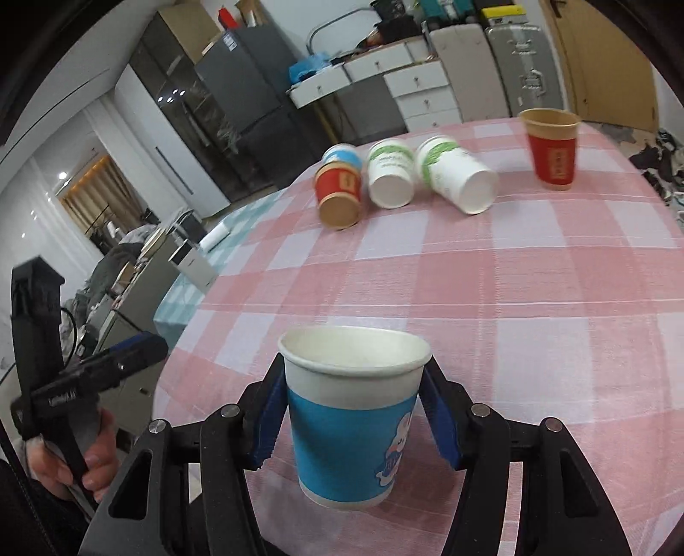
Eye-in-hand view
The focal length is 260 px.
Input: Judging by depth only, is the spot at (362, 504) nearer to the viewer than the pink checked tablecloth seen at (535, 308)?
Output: Yep.
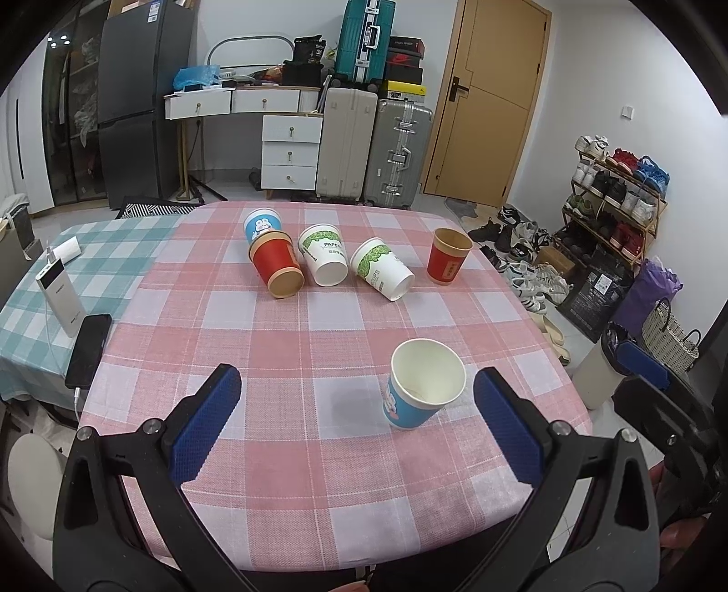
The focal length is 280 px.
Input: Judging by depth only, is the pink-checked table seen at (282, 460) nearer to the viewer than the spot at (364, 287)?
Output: Yep.
